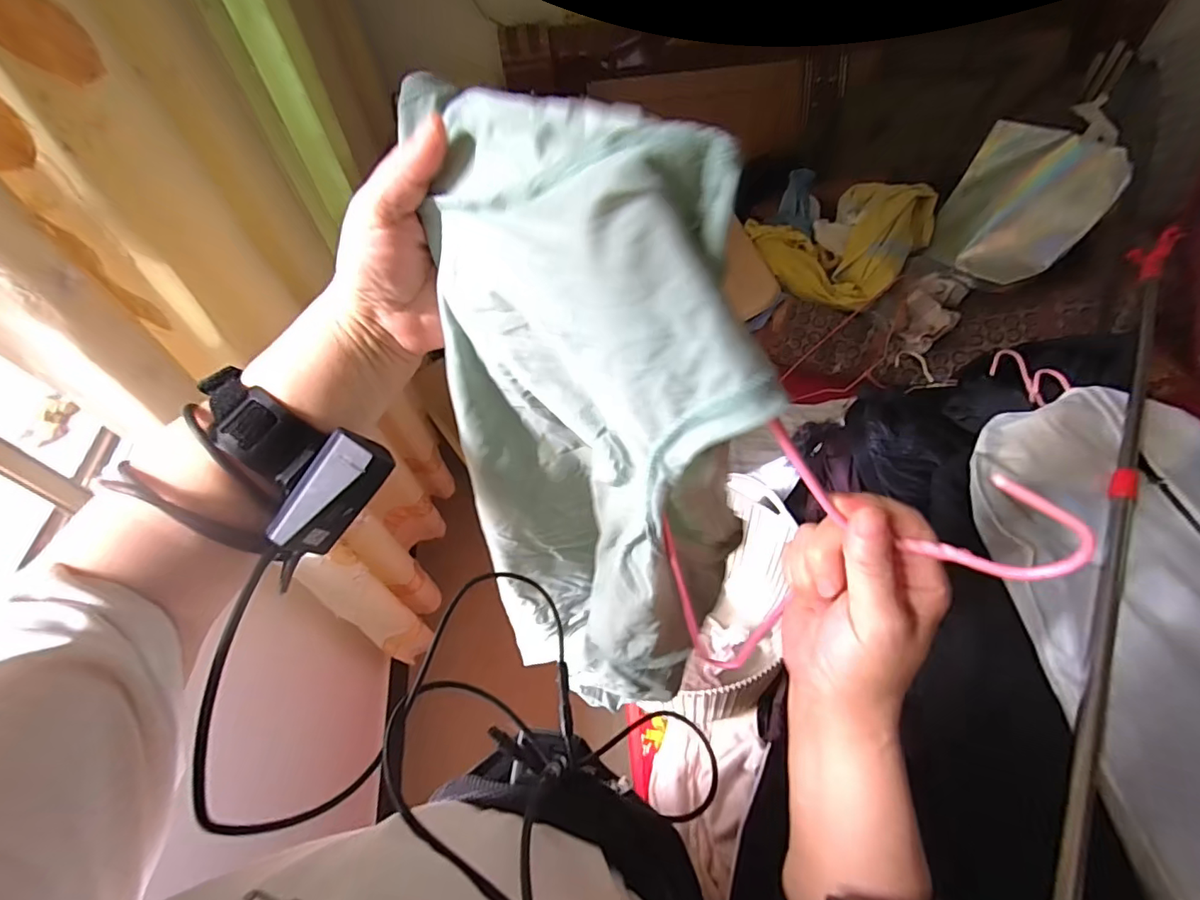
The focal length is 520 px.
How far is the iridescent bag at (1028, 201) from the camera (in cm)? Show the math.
Edge pixels: (1099, 115), (990, 285)
Real span ≈ 45.8 cm
Span in pixels = √((1099 - 990)² + (285 - 115)²) = 202 px
Depth = focal length × real span / span in pixels = 520 × 45.8 / 202 = 117.9 cm
